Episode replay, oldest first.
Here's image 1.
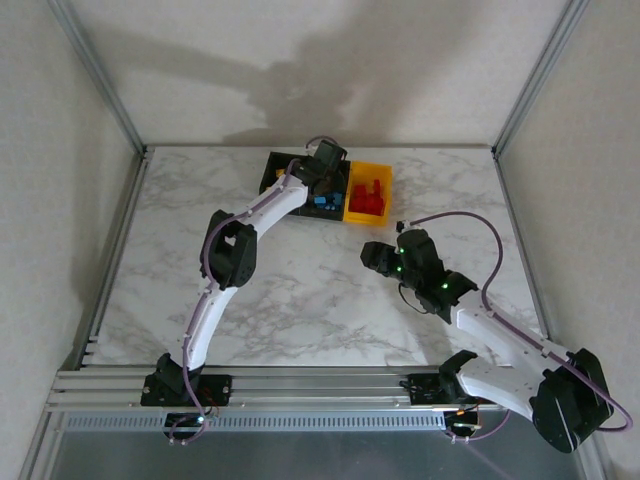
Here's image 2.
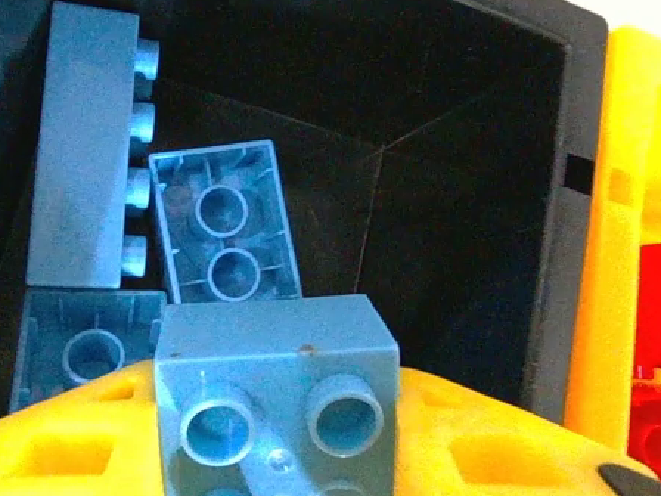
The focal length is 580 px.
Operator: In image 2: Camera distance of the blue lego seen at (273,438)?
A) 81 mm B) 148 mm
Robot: A) 81 mm
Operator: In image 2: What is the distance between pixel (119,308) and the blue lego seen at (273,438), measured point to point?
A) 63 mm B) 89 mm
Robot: A) 63 mm
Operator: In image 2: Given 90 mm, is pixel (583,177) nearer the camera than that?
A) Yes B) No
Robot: B) No
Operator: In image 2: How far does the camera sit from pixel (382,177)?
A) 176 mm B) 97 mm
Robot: A) 176 mm
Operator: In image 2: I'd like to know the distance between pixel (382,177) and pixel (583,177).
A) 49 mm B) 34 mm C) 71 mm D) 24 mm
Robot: C) 71 mm
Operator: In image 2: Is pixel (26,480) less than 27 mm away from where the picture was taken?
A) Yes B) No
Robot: B) No
